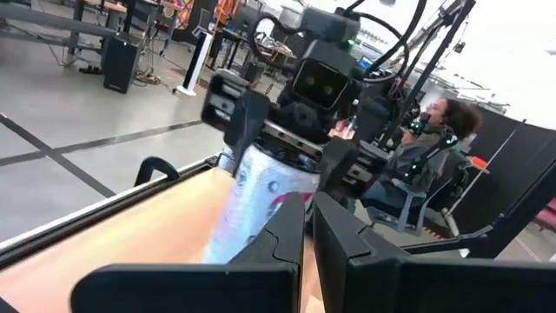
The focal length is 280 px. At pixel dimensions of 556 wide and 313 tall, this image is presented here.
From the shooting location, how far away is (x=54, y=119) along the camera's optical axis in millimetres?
2223

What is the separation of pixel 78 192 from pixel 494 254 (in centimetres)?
200.3

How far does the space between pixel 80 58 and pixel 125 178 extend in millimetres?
2341

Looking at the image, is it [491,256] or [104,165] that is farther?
[104,165]

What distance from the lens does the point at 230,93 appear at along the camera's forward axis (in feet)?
0.848

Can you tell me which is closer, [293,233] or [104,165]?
[293,233]

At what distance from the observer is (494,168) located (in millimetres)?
3567

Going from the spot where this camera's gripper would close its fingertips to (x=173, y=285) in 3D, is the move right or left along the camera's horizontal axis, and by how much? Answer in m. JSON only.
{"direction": "left", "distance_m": 0.024}

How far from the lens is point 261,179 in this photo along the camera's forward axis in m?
0.181

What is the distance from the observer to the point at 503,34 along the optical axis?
4348 mm

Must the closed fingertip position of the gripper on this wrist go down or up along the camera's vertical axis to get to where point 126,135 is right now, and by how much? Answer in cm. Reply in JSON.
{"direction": "up", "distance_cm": 23.3}

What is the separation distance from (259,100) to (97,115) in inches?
114.00

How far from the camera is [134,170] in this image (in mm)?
2117

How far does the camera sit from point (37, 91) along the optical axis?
97.67 inches

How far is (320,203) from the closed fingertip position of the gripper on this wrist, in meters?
0.018

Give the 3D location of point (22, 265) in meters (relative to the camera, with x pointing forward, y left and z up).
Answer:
(0.256, 0.236, -0.098)

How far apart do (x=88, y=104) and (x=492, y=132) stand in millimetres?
4800

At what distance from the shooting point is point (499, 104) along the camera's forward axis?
14.453 feet

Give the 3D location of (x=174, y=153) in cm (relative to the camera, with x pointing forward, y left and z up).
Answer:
(261.3, 98.1, 5.2)

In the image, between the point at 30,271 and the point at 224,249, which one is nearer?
the point at 224,249

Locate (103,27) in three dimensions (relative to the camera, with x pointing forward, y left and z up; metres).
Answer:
(3.227, 2.037, 1.523)

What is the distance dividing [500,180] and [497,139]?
565 millimetres

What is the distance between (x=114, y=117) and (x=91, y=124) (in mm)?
312

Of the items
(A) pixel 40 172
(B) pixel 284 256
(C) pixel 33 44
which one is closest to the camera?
(B) pixel 284 256

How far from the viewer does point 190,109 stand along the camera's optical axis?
12.564ft

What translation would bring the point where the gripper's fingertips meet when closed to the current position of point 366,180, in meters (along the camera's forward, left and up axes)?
(0.169, -0.075, -0.002)

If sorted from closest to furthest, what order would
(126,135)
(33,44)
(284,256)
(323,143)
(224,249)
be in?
(284,256), (224,249), (323,143), (126,135), (33,44)
